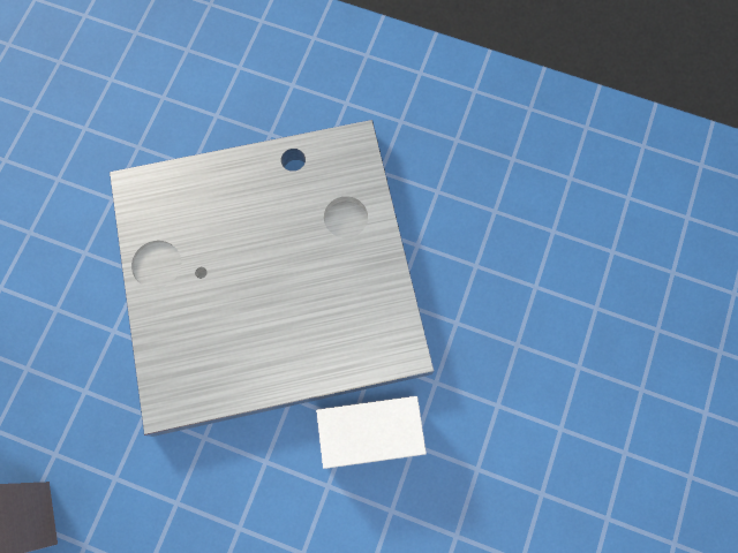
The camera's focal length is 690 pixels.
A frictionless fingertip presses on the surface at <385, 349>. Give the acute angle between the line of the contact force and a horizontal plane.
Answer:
Approximately 90 degrees.
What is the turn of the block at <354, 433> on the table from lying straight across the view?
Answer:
Approximately 8 degrees.
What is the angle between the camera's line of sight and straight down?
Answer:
Approximately 15 degrees.
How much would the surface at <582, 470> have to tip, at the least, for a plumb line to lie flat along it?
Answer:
Approximately 90 degrees.
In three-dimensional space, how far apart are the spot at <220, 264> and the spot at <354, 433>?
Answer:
Approximately 12 cm.
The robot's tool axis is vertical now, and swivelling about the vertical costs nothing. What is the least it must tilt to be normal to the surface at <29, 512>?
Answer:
Approximately 90 degrees.
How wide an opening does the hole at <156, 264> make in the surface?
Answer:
Approximately 3 cm.
